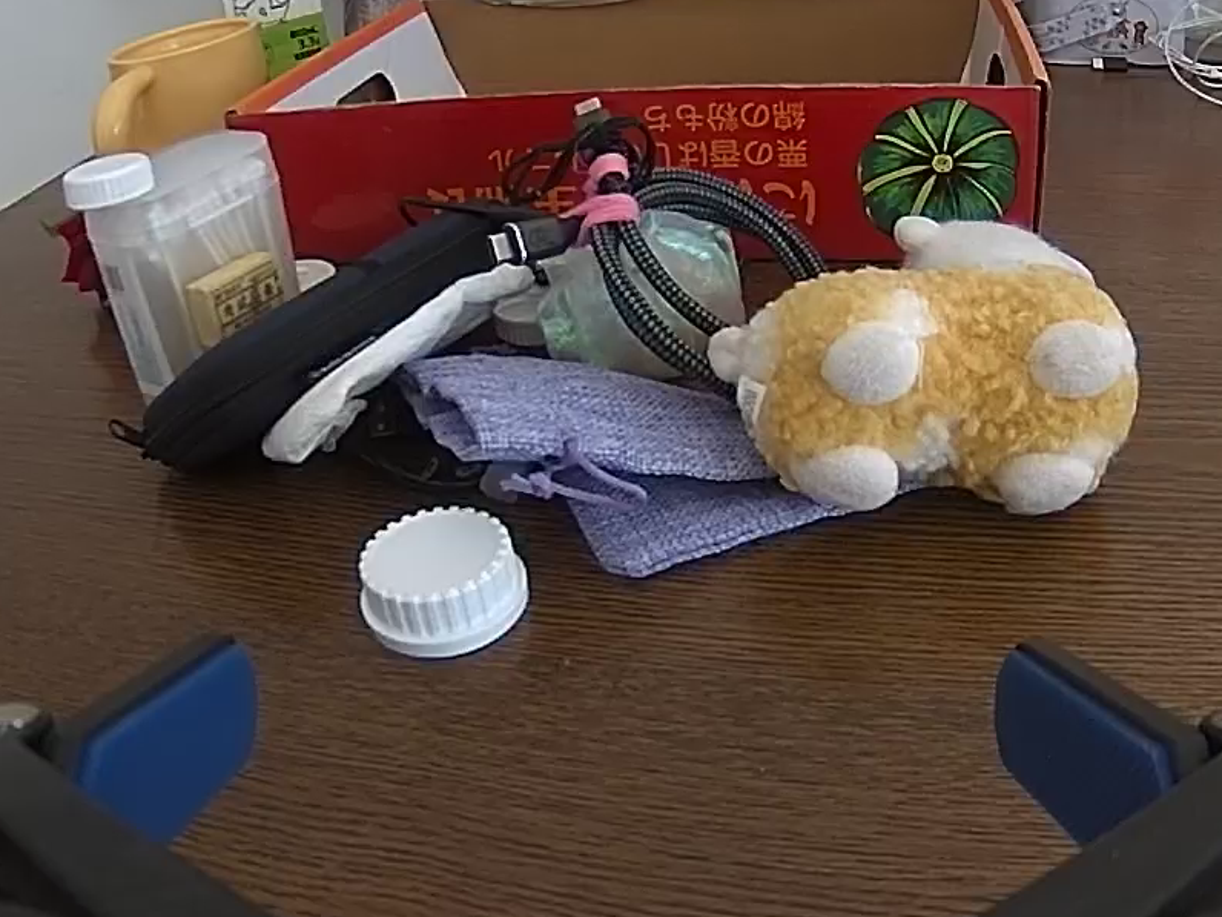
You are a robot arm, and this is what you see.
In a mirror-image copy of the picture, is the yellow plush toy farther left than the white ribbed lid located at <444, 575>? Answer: yes
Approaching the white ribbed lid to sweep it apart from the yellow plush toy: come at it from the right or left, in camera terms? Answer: right
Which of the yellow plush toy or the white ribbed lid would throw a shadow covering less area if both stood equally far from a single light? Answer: the white ribbed lid
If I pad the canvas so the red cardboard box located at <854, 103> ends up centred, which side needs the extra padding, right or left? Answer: right
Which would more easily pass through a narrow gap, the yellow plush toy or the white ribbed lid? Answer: the white ribbed lid
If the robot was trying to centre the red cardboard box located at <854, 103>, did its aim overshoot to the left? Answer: yes
